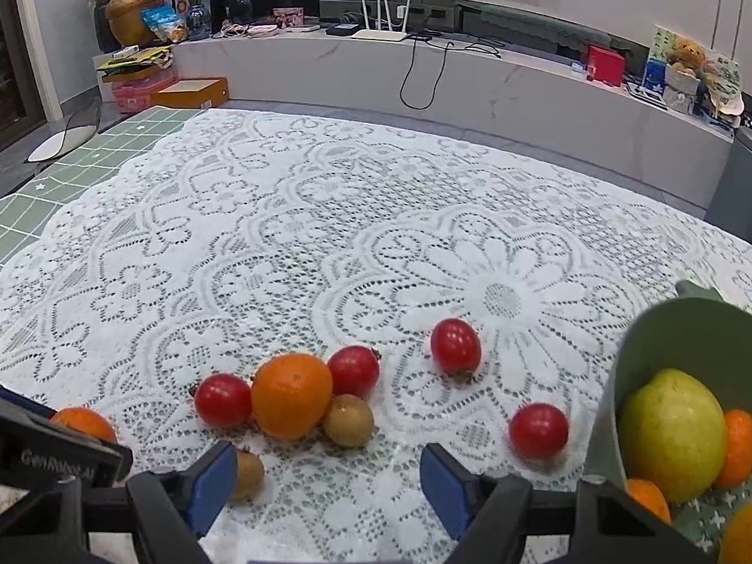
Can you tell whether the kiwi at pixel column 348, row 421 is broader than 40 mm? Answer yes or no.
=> No.
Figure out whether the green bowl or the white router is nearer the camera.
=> The green bowl.
